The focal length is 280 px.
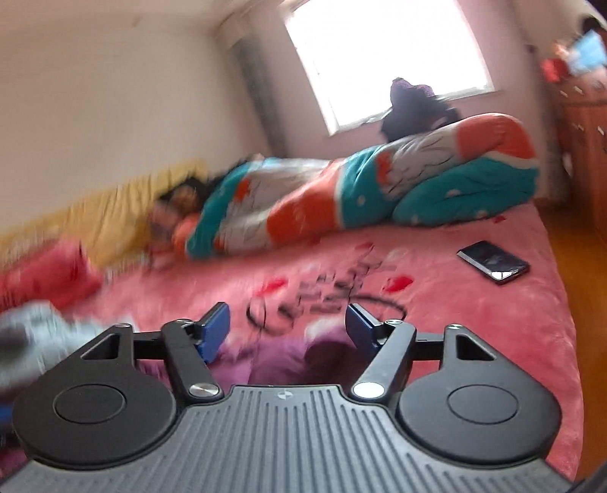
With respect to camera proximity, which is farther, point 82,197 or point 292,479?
point 82,197

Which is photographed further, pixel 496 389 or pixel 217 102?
pixel 217 102

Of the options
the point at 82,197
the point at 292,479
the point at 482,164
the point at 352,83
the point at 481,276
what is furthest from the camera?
the point at 352,83

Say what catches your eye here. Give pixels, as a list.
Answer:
- black phone [493, 262]
- wooden cabinet [584, 152]

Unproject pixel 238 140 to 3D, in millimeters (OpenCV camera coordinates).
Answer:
(-565, -1029, 2289)

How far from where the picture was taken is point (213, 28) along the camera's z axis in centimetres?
203.0

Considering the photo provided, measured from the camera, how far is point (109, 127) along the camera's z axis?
144.6 centimetres

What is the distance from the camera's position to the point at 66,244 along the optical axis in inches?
37.31

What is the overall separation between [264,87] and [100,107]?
4.684ft

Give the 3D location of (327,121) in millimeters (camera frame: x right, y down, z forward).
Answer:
(198, -1121, 2132)

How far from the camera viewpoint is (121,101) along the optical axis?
149.2cm

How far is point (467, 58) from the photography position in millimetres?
1314

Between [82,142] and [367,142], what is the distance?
6.788ft

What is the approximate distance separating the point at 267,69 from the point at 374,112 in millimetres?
1098

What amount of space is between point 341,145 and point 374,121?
1.163 ft

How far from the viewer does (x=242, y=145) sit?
91.69 inches

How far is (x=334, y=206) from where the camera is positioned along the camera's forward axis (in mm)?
806

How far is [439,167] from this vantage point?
2.067 ft
